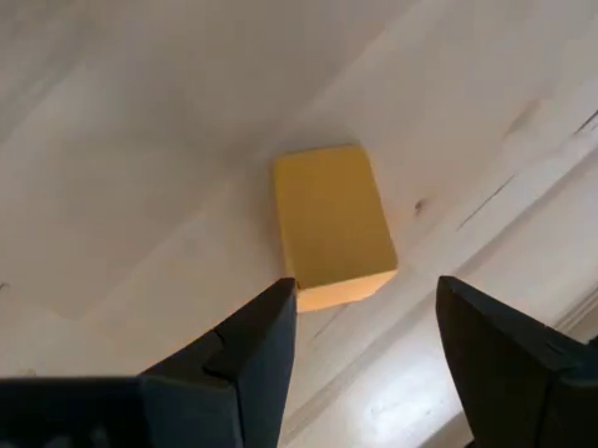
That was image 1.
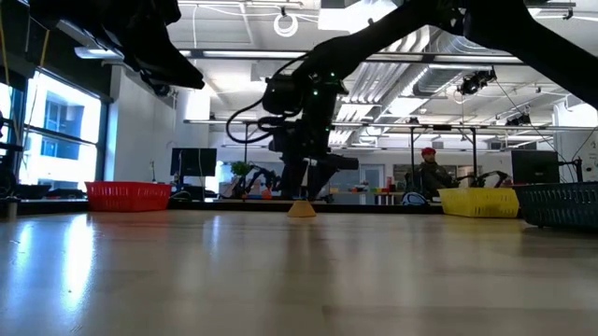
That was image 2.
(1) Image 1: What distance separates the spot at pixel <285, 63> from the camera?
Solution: 0.116 m
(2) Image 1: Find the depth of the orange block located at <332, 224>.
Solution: 0.118 m
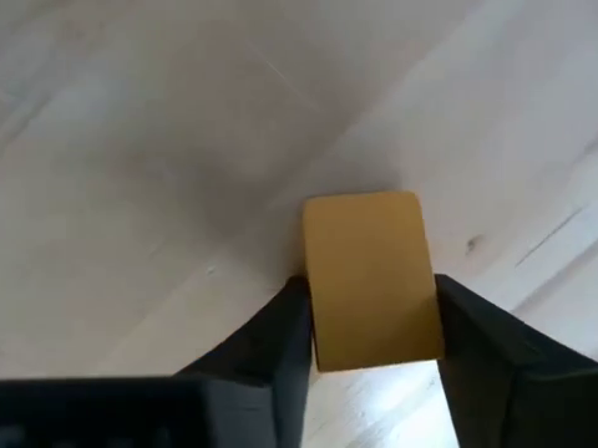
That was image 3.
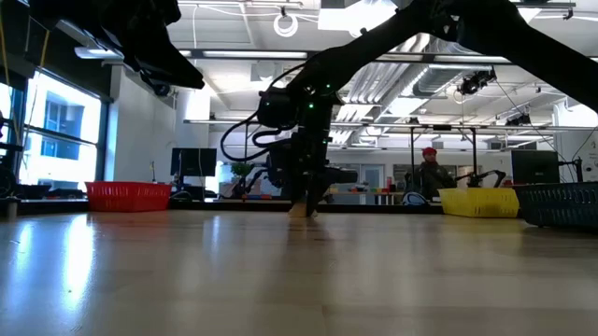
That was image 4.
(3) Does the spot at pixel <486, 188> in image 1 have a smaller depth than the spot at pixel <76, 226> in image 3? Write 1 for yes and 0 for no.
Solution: 0
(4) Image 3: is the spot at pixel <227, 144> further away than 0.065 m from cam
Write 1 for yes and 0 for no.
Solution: 1
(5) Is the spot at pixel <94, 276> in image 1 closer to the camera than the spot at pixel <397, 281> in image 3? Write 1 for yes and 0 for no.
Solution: 0
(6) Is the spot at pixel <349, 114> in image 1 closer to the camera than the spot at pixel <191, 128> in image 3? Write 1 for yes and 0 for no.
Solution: 0
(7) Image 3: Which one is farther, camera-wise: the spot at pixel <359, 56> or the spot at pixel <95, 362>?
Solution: the spot at pixel <95, 362>
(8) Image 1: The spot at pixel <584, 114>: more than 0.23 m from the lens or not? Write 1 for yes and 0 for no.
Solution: 0
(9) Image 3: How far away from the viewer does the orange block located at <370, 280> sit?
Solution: 0.093 m
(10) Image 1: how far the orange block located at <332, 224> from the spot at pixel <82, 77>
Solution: 0.076 m
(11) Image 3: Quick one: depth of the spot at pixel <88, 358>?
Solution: 0.111 m
